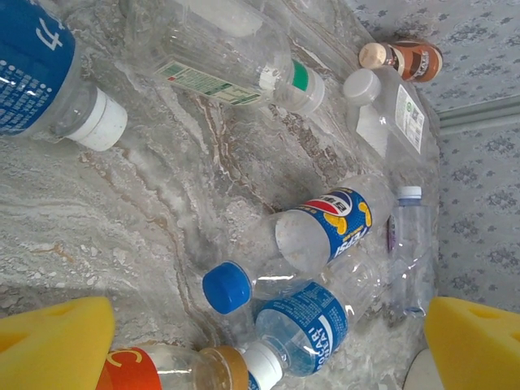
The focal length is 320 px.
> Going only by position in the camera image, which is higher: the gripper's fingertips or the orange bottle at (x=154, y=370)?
the gripper's fingertips
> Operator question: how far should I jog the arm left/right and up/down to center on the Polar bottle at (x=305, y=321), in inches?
right 1.1in, down 4.5in
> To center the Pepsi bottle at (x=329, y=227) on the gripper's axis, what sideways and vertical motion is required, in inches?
right 2.0in, down 2.5in
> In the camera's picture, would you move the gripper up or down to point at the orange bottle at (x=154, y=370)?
down
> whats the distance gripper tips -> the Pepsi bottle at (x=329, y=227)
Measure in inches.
6.8in
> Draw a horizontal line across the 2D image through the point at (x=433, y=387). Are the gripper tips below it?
no
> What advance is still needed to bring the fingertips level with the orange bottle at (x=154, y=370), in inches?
1.5in
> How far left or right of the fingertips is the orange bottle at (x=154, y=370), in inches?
left 2.3in
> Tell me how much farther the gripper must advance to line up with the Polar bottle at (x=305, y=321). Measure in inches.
4.1in
